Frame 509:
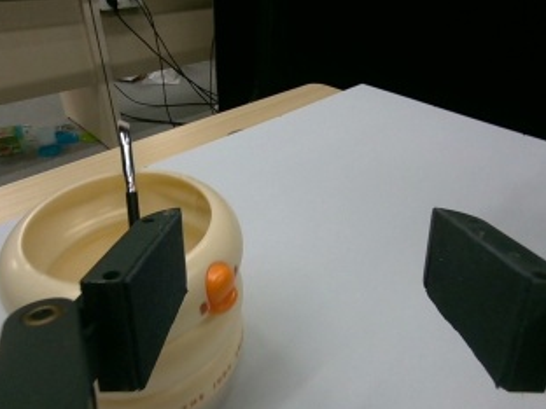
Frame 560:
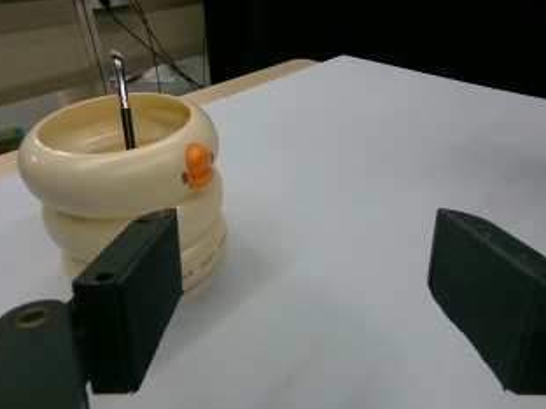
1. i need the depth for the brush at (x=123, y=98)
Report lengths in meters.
0.226
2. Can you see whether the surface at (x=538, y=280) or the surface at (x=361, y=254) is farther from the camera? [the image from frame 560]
surface at (x=361, y=254)
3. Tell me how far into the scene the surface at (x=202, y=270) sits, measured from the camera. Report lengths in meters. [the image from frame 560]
0.225
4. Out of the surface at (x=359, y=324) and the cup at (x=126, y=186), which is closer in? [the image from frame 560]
cup at (x=126, y=186)
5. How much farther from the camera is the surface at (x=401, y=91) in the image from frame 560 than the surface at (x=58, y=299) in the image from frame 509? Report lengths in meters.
0.447
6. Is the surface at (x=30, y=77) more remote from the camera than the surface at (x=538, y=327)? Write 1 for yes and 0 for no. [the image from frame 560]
1
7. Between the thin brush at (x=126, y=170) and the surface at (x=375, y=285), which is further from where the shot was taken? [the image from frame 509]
surface at (x=375, y=285)
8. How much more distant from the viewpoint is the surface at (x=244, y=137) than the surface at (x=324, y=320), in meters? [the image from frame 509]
0.207
